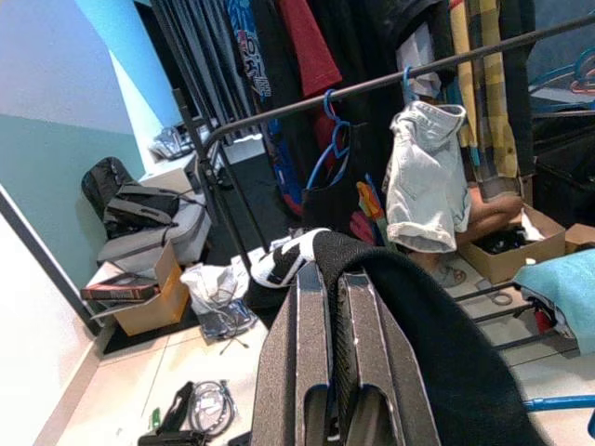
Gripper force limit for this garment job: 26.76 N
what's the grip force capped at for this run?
26.76 N
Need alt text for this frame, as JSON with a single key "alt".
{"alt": "Tilted view of a gripper holding dark fabric in front of a metal clothes rack, with bags and boxes on a tiled floor"}
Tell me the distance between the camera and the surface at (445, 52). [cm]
Measured from the camera, the surface at (445, 52) is 83.0 centimetres away.
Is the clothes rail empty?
No, clothes are hanging on it.
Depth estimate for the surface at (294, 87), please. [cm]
Seen from the camera, the surface at (294, 87) lies at a depth of 82.0 centimetres.
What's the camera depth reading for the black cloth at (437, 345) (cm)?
The black cloth at (437, 345) has a depth from the camera of 10.2 centimetres.
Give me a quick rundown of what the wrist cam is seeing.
The gripper is holding a dark piece of fabric in a tiled room, with clothes hanging from a metal rack behind it. Bags, an open cardboard box and a plastic bag are piled by the wall on the left, and some cable is coiled on the floor. On the right there's another open box and a light blue cloth draped over rack bars.
